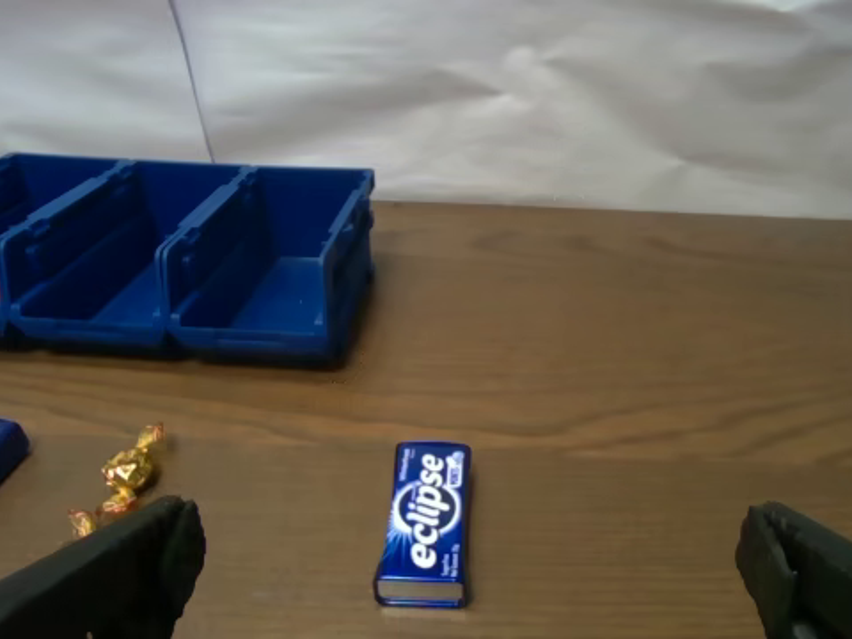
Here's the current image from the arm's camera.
Prompt: Say how far the tool tip is from the dark blue pack at [421, 570].
Response: Estimated at 16.2 centimetres.

Prompt: Is the gold-wrapped candy at [130, 469] positioned to the left or right of the gripper in this frame?
Response: I'm going with left.

Prompt: With 9 centimetres more along my pointing direction, would I still be short of the gold-wrapped candy at [130, 469]? (yes/no)
Response: yes

